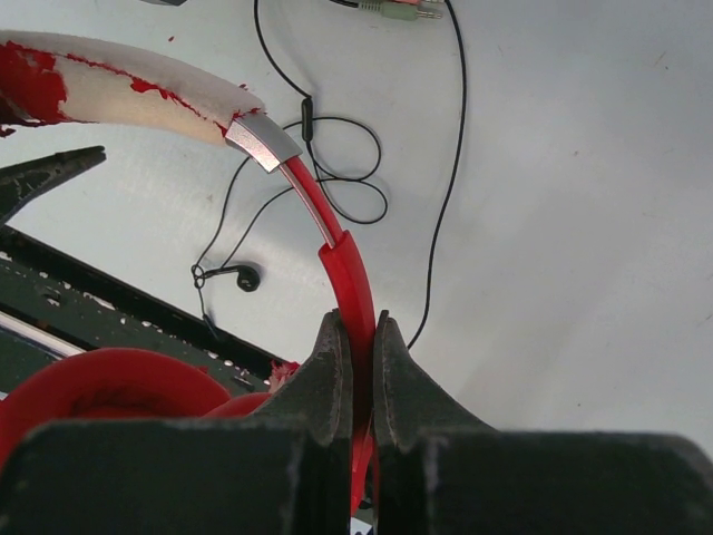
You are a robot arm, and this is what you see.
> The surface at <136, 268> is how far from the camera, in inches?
13.6 inches
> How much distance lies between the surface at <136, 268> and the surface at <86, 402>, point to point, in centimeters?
18.4 centimeters
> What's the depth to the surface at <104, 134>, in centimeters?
31.3 centimeters
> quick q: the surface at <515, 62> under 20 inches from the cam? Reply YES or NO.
YES
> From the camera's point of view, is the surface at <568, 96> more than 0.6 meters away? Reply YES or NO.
NO
